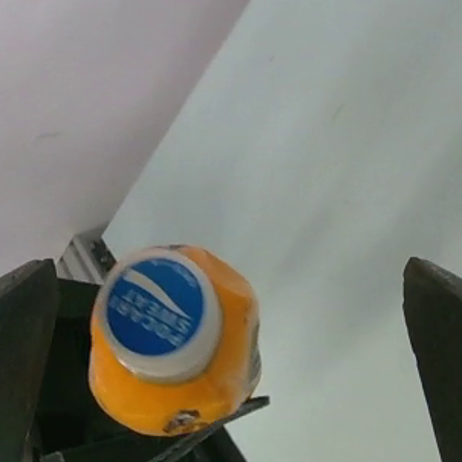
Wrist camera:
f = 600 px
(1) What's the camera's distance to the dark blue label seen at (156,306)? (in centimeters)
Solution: 18.6 cm
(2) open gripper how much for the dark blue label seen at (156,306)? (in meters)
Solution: 0.030 m
